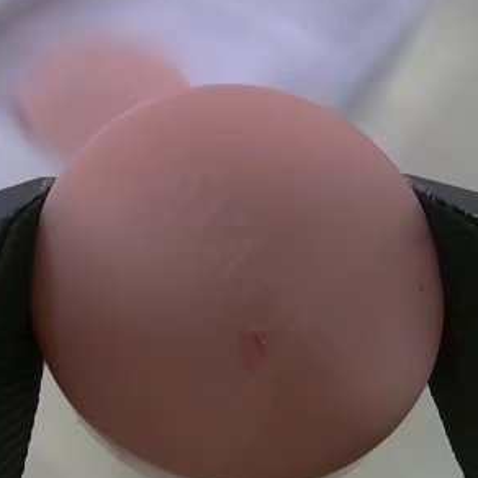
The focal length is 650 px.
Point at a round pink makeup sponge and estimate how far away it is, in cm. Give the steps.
Pixel: (238, 302)
Opposite edges: (37, 262), (441, 312)
Size in the image = √((441 - 37)² + (312 - 262)²) = 407 px
True size ≈ 5.1 cm
Depth = focal length · true size / size in the image = 650 · 5.1 / 407 = 8.1 cm
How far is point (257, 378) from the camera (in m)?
0.073
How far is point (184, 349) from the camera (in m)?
0.074
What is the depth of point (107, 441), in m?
0.074
